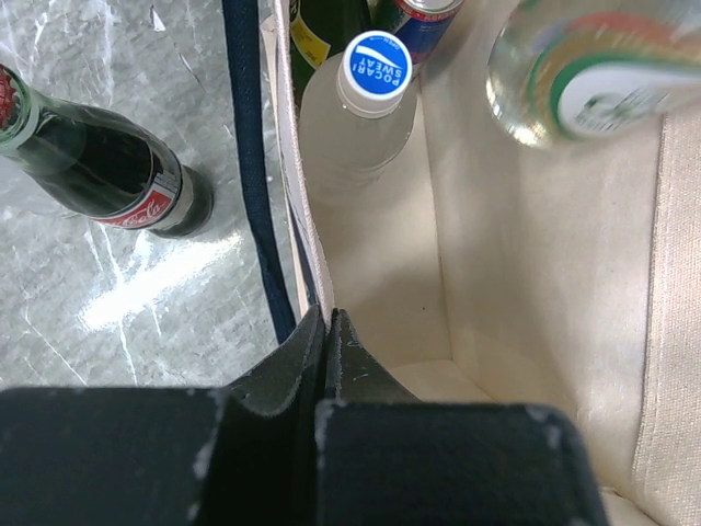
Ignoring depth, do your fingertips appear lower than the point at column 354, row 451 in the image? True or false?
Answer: False.
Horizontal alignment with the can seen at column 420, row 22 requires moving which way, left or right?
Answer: right
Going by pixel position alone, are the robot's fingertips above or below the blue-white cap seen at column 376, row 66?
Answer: Below.
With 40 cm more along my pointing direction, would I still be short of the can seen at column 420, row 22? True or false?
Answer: False.
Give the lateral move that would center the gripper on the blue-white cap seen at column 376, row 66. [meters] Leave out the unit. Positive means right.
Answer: +0.016
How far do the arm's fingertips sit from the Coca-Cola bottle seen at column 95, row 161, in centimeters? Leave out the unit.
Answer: 12.7
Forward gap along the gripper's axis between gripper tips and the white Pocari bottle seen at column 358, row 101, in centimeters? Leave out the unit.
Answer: 8.6
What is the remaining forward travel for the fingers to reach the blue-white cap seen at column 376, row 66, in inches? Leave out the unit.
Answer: 3.7
